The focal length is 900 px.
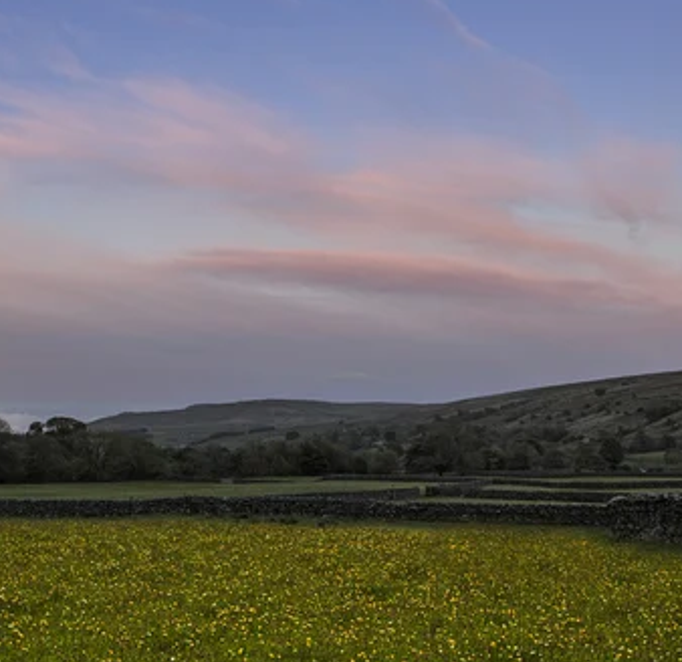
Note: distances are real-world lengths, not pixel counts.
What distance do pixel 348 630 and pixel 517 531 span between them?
2329 centimetres

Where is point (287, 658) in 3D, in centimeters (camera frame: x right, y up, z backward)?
(-87, -540, -1437)

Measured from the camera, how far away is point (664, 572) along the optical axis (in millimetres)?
24414

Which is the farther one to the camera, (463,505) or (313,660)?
(463,505)

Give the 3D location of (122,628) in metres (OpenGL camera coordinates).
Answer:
(-4.05, -5.53, -16.10)

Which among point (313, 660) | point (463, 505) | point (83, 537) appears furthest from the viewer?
point (463, 505)

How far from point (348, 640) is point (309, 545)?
15.1m

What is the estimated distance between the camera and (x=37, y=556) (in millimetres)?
26451

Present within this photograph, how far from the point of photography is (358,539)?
108 ft

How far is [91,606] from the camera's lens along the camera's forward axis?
18.3 meters

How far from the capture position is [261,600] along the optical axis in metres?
19.1

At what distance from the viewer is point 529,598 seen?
20.1 metres

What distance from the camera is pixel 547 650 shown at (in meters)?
15.3

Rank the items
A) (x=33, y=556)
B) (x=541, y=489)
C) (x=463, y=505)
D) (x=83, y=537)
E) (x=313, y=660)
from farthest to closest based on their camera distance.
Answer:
(x=541, y=489) > (x=463, y=505) > (x=83, y=537) > (x=33, y=556) > (x=313, y=660)

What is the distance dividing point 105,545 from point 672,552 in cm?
1909

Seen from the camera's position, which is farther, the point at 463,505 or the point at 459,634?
the point at 463,505

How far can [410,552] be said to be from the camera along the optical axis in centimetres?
2886

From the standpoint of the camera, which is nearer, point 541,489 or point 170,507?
point 170,507

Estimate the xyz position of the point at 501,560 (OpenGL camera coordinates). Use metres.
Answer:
(4.80, -6.91, -26.83)

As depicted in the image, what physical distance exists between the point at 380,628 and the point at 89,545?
15712 mm

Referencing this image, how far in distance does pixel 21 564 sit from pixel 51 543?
19.4 feet

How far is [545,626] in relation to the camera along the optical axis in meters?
17.0

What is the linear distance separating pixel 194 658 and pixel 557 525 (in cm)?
2975
